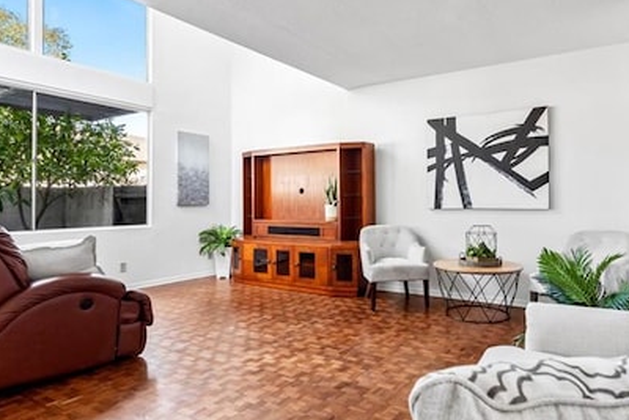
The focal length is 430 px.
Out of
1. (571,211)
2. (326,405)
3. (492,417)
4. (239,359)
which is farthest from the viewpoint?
(571,211)

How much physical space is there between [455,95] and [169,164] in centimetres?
390

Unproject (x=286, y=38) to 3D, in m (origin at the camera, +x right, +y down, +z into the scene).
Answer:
(-0.22, -1.51, 3.70)

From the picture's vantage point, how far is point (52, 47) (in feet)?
16.7

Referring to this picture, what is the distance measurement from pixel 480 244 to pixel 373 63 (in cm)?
216

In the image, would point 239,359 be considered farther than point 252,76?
No

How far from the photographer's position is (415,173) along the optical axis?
4.88m

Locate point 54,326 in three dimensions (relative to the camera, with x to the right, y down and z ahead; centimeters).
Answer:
(-149, 66, 280)

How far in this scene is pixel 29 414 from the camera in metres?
2.48

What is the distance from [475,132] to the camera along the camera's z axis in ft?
14.1

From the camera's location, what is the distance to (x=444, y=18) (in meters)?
3.14

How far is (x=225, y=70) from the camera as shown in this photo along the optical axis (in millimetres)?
6744

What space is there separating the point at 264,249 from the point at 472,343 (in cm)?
313

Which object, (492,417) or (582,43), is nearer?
(492,417)

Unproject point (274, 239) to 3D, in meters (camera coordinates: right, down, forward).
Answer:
(-0.47, 0.36, 5.69)

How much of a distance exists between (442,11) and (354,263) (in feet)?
9.26

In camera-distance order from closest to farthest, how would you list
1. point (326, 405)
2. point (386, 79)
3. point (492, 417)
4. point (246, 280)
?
1. point (492, 417)
2. point (326, 405)
3. point (386, 79)
4. point (246, 280)

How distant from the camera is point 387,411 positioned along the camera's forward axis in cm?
224

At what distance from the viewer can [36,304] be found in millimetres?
2731

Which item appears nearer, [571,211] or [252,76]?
[571,211]

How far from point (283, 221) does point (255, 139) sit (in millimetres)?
1455

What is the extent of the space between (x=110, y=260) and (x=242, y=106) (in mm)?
2790

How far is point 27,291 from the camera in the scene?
2.71 meters
